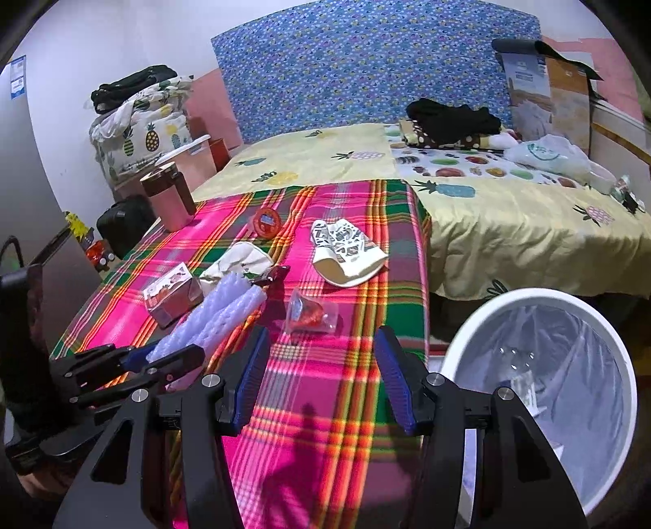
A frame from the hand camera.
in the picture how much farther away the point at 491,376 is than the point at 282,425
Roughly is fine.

Approximately 6 cm.

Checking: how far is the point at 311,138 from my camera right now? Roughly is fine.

Approximately 113 cm.

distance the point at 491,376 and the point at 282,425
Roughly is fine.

Approximately 23 cm.

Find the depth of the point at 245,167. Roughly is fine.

Approximately 100 cm.

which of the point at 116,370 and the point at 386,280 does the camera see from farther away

The point at 386,280.

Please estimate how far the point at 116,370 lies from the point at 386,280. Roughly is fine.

Approximately 26 cm.

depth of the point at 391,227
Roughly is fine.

Approximately 32 cm.

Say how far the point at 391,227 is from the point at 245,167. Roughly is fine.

Approximately 90 cm.

